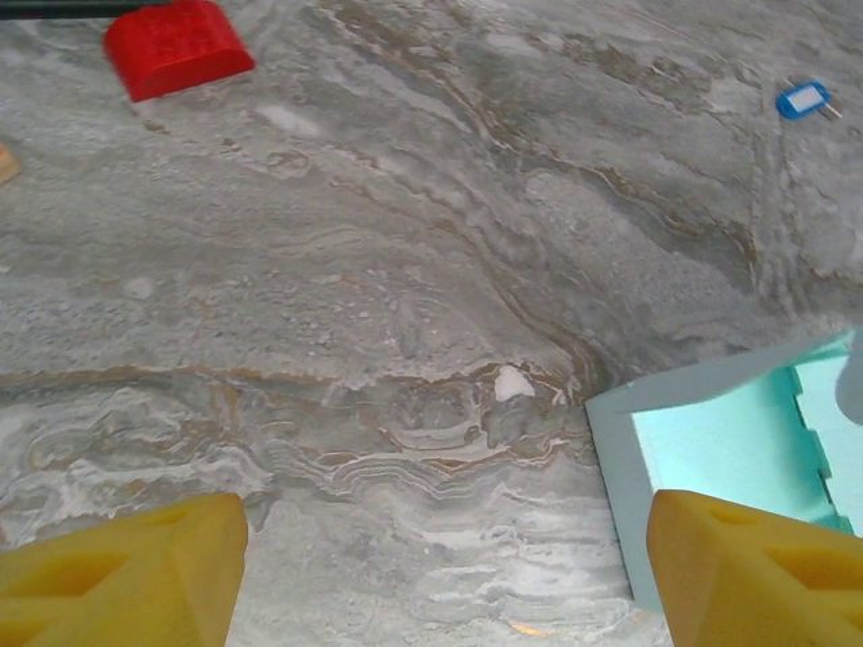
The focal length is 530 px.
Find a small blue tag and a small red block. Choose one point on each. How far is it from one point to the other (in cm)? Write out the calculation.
Small blue tag: at (805, 99), depth ≈ 40.2 cm
Small red block: at (177, 46), depth ≈ 25.0 cm
Offset in the image plane ≈ 40.9 cm
Depth offset = 40.2 − 25.0 = 15.2 cm
Distance = √(offset in the image plane² + depth offset²) = √(40.9² + 15.2²) = 43.6 cm
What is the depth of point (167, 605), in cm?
6.9
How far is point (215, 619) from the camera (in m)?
0.08
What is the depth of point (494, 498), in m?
0.25
